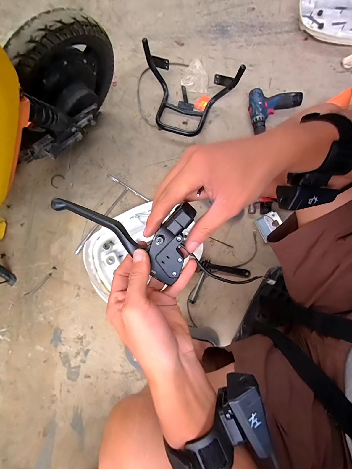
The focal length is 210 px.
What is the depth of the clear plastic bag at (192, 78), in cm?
84.0
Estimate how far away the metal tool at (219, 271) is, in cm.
68.8
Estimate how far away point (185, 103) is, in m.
0.665
